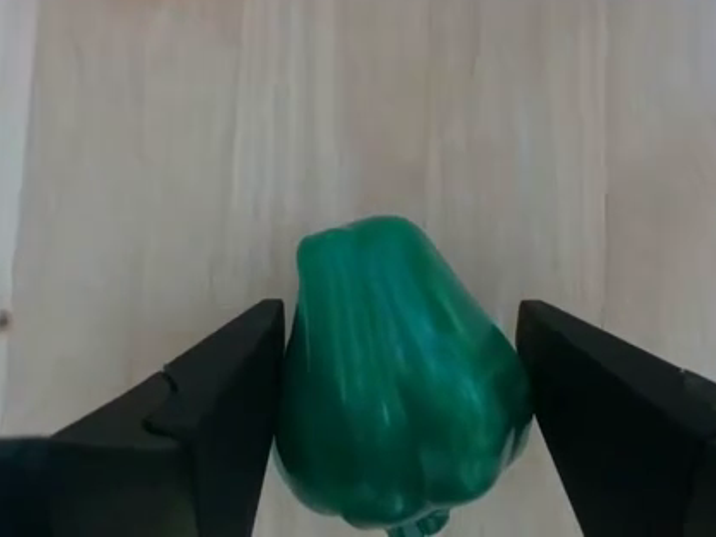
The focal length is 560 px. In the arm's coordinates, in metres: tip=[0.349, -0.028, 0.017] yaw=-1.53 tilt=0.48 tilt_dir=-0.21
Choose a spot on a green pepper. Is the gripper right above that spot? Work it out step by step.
Green pepper: pixel (406, 417)
Spot straight below the gripper: (409, 330)
Error right in the picture ~ -0.005 m
Error up in the picture ~ -0.012 m
Picture right, in the arm's axes = (cos(yaw), sin(yaw)) = (cos(-1.53), sin(-1.53)) = (0.041, -0.999)
Picture up, in the arm's axes = (-sin(yaw), cos(yaw)) = (0.999, 0.041)
Move = error right * picture right + error up * picture up = -0.005 * (0.041, -0.999) + (-0.012) * (0.999, 0.041) = (-0.012, 0.005) m
New position = tip + move = (0.349, -0.028) + (-0.012, 0.005) = (0.337, -0.023) m
Distance to move = sqrt((-0.012)**2 + 0.005**2) = 0.013 m
Lined up (within 0.02 m)? 0.013 < 0.02, so yes
